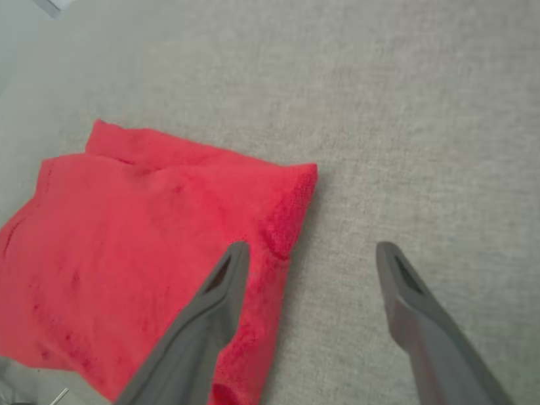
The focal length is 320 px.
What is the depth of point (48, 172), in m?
0.230
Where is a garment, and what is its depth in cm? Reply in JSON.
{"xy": [141, 248], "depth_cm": 17.0}
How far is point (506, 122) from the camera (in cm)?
14.0
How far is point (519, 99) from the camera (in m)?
0.141
